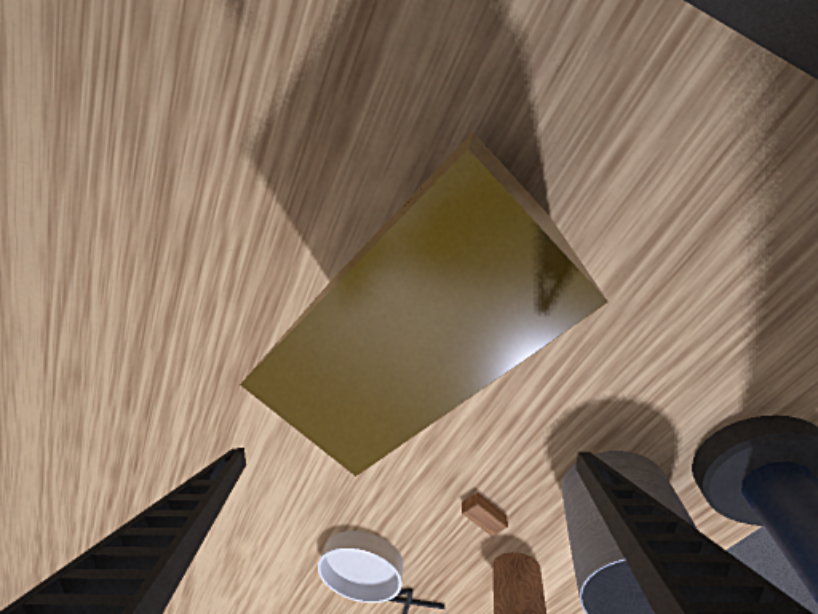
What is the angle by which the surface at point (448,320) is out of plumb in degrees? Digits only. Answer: 90
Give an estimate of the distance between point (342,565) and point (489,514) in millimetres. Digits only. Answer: 186
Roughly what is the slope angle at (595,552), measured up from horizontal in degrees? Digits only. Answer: 89
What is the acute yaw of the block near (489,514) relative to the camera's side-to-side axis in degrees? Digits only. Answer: 41
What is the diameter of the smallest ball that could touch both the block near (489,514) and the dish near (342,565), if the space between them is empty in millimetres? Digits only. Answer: 98
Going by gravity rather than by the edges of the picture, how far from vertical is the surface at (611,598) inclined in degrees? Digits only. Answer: 2
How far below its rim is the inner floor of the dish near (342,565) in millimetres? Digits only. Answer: 15
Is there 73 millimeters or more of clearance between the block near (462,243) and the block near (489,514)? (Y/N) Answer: Y.
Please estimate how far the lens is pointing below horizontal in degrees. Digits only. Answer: 63
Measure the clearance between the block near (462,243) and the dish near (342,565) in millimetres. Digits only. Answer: 222
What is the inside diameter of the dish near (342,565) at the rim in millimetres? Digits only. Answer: 81
